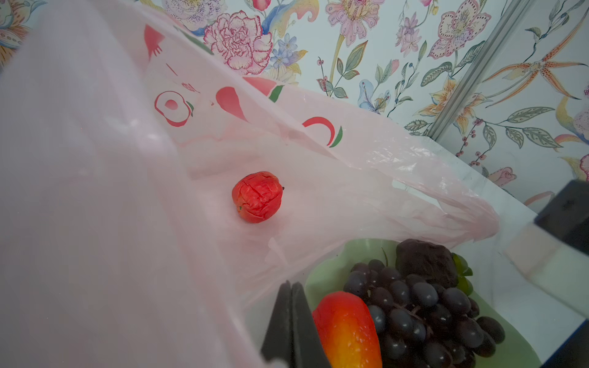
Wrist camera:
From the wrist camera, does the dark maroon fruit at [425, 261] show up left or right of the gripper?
Relative to my fingers, the dark maroon fruit at [425, 261] is on my right.
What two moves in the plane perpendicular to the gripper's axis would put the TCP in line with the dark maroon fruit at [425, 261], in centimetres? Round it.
The alignment correction needed for the dark maroon fruit at [425, 261] in the end effector's frame is 14 cm right and 7 cm down.
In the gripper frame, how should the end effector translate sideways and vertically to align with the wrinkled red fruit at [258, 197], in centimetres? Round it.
The alignment correction needed for the wrinkled red fruit at [258, 197] in the end effector's frame is 4 cm left and 5 cm down.
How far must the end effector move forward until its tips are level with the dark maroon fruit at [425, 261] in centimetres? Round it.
Measured along the approach axis, the fingertips are short of the dark maroon fruit at [425, 261] by 9 cm.
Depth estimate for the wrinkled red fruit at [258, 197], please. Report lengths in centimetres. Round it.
The estimated depth of the wrinkled red fruit at [258, 197] from the camera is 27 cm.
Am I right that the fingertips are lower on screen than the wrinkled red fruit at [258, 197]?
Yes.
